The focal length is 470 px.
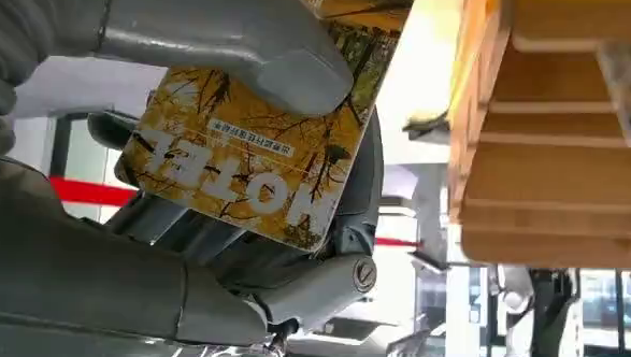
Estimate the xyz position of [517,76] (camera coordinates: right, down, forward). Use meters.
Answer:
(0.079, -0.040, 0.177)

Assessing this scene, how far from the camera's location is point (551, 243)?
27.1cm

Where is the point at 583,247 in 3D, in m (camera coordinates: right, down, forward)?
(0.159, 0.041, 0.268)

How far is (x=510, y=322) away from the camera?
184.1cm

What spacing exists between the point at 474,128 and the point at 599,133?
1.99 inches

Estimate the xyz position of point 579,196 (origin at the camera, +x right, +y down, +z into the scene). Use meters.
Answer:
(0.134, 0.009, 0.230)

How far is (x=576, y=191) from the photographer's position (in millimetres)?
231

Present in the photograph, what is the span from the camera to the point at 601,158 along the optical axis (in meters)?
0.23

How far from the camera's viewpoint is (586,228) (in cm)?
25.0

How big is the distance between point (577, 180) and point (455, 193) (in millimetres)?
63

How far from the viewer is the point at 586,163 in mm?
234

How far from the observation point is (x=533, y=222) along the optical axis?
0.830ft

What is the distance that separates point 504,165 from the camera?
0.24 m

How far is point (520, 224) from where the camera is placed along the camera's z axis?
0.834ft
